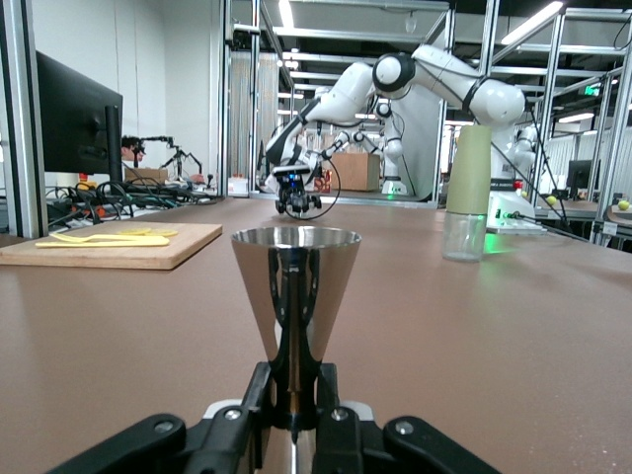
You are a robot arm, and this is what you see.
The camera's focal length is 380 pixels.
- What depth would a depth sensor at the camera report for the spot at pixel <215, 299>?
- Around 0.410 metres
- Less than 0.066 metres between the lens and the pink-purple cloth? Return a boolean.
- Can't see any pink-purple cloth
